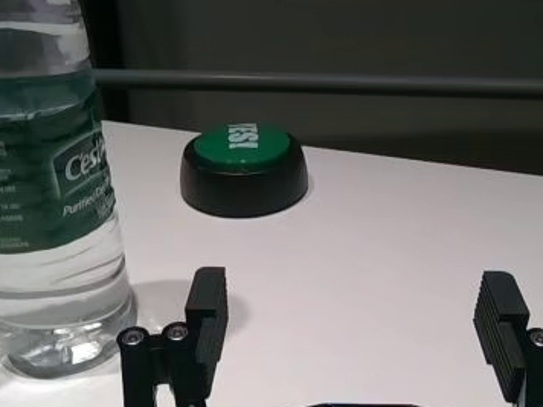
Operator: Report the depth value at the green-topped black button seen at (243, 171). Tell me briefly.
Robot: Roughly 0.371 metres.
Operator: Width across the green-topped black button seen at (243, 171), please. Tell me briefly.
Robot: Something like 0.080 metres.
